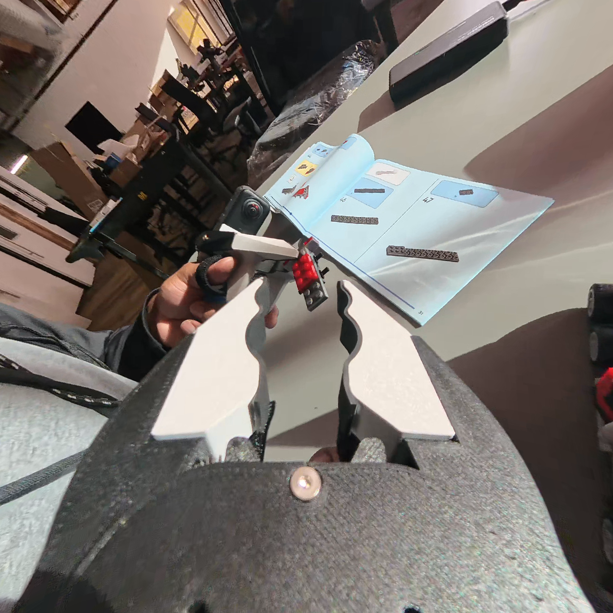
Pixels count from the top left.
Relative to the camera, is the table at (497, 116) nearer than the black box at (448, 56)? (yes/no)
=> yes
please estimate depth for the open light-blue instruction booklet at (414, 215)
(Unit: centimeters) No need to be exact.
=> The depth is 24 cm.
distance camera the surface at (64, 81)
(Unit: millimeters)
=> The surface at (64, 81) sits about 4516 mm away.
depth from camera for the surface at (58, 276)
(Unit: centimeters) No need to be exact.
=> Estimated at 430 cm.
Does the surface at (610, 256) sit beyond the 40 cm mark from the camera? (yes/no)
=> no
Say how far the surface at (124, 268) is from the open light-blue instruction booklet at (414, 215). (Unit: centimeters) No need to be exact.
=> It's about 476 cm.
